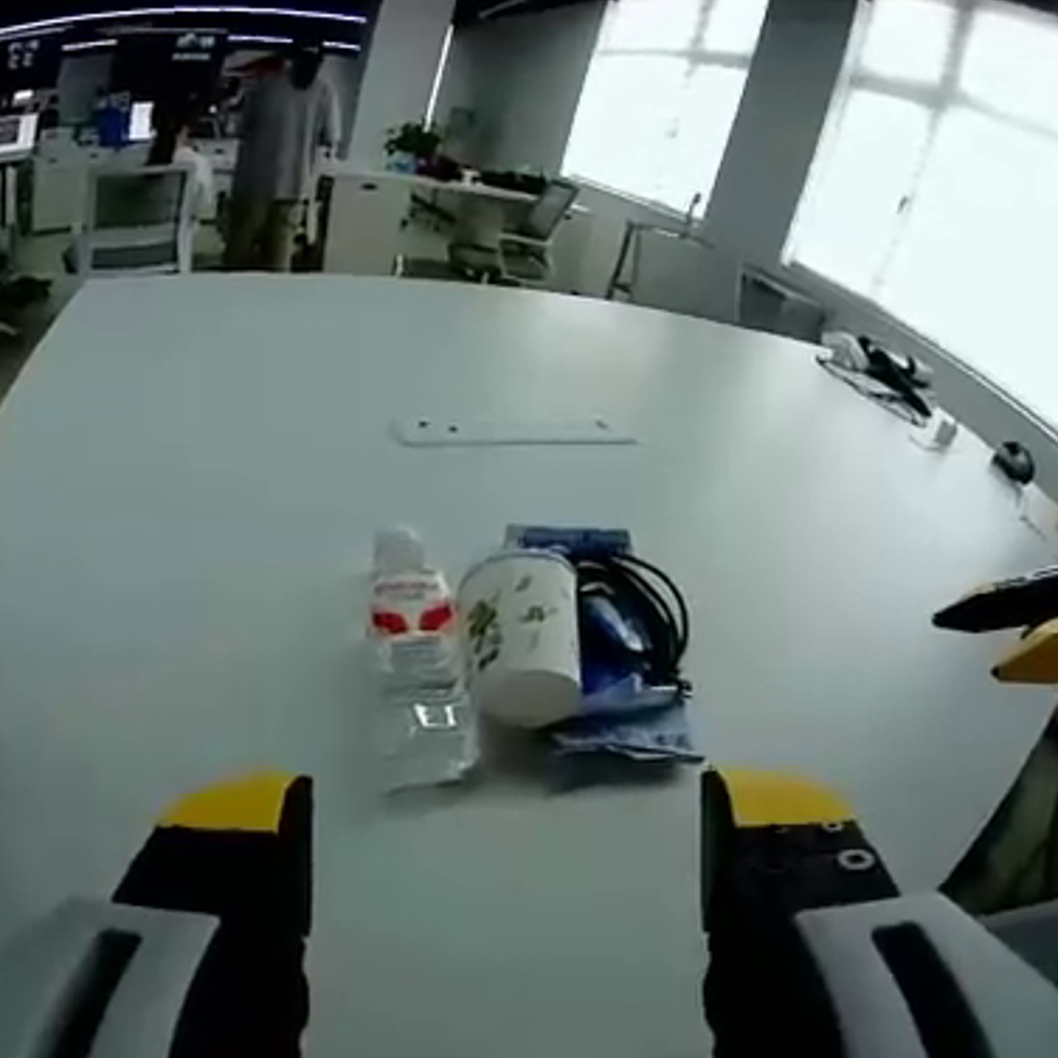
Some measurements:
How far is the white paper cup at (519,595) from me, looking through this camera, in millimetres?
314

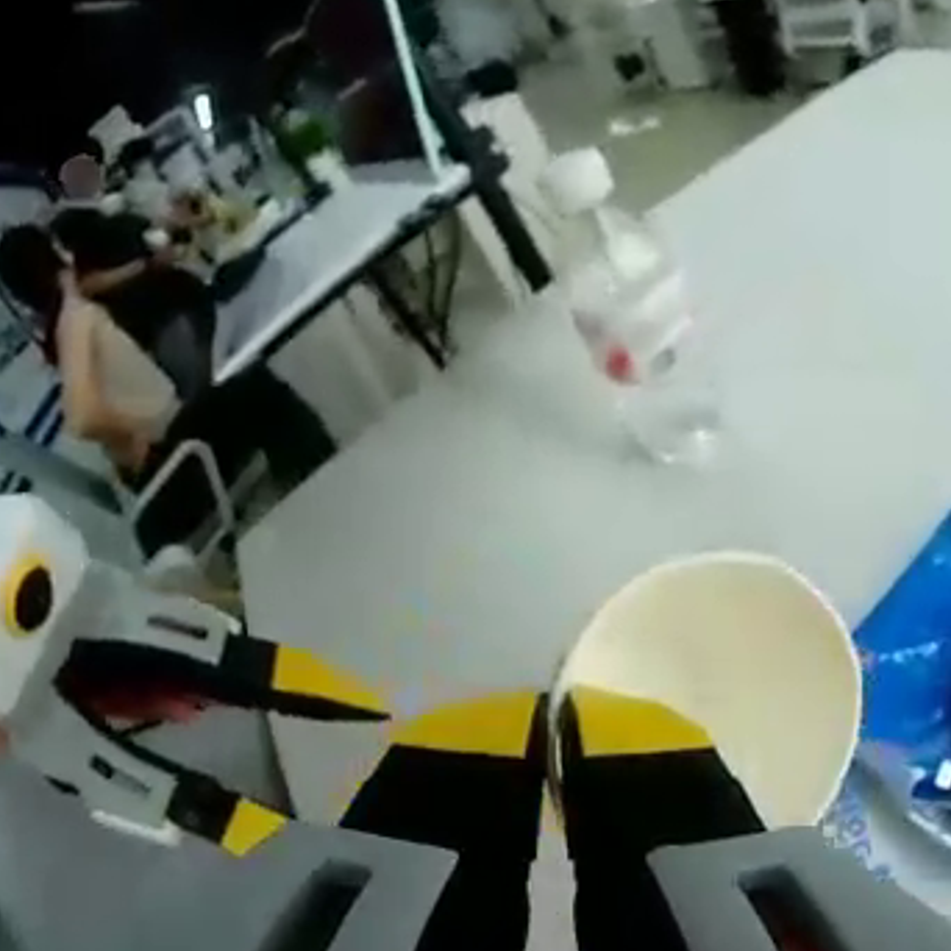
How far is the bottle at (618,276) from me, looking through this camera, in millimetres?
258

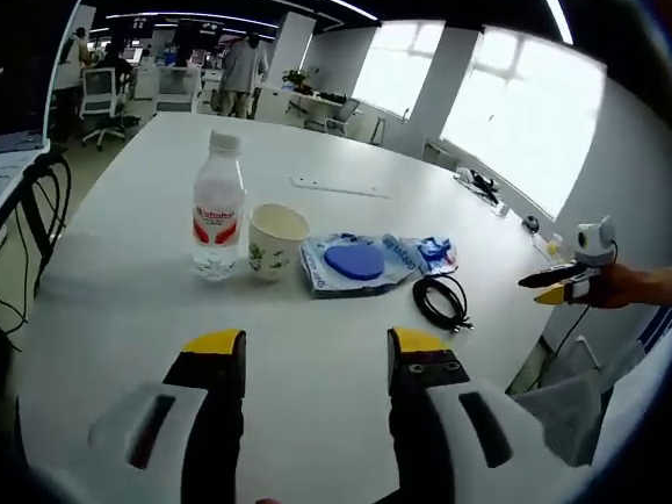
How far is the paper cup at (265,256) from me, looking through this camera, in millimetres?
274

